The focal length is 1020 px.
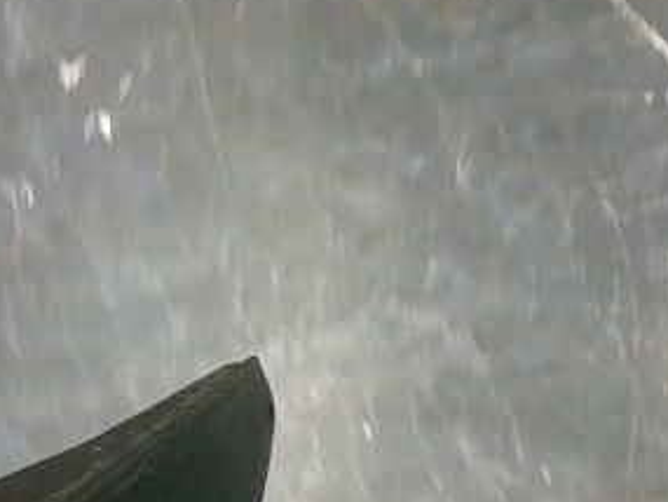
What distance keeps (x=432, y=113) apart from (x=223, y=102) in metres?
0.083

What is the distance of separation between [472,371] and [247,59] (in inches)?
5.89

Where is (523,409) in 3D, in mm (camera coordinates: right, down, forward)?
(74, 62, 390)

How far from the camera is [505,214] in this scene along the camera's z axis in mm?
387

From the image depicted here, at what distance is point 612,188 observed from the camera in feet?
1.228

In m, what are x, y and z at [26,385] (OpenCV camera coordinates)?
(-0.120, 0.055, 0.448)

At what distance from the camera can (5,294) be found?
17.65 inches

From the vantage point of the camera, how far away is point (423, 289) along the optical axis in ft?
1.306

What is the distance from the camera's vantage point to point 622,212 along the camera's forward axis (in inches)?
14.72

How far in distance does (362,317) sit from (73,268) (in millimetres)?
119

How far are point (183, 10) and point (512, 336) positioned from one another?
180 millimetres

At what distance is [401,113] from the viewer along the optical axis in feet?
1.300

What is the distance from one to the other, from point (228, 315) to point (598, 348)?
148mm

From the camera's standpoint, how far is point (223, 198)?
419 millimetres

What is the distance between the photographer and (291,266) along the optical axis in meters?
0.413

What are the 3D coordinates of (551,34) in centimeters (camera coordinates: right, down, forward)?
(8.3, -8.2, 37.8)

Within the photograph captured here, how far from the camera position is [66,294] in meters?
0.441
